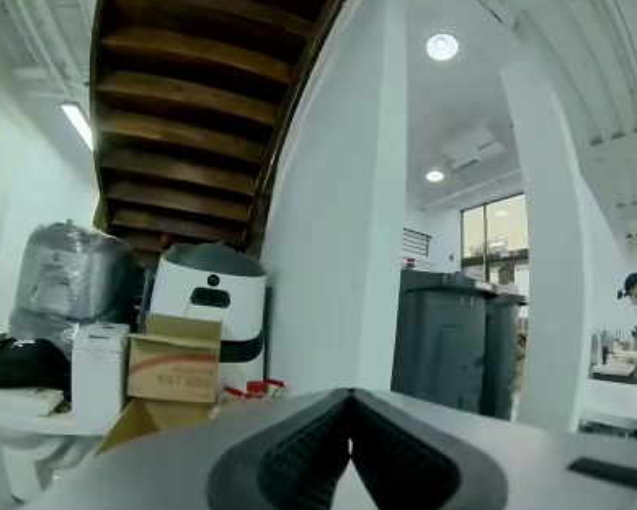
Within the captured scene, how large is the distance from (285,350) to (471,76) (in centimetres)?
525.5

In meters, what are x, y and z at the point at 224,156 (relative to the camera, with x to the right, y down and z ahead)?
(-0.651, -0.678, 1.618)

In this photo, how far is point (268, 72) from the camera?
1.250 m

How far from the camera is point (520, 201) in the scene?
5.261 metres

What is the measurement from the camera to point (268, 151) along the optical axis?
1.628 metres

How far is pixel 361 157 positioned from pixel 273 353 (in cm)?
103.1

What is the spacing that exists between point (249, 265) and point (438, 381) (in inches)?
37.20

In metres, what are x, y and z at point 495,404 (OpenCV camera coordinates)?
(0.967, 0.833, 1.020)

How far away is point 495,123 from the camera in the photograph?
168.06 inches

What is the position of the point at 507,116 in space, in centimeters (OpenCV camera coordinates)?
(391.3, -304.5, 400.8)

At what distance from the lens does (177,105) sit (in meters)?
1.331

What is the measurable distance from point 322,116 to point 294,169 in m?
0.424

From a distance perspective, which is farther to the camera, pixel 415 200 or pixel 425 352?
pixel 415 200

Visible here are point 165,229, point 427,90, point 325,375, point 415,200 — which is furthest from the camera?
point 415,200

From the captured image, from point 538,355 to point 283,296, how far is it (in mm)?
1190

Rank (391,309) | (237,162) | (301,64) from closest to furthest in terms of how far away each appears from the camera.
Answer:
(391,309), (301,64), (237,162)

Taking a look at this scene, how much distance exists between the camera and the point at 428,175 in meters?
6.515

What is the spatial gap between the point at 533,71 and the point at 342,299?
157.0 cm

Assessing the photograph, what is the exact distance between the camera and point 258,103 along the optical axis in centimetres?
143.5

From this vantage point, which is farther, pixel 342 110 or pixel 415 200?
pixel 415 200

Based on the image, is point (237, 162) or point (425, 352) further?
point (237, 162)

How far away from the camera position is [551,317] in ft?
2.365

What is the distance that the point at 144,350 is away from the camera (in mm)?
719
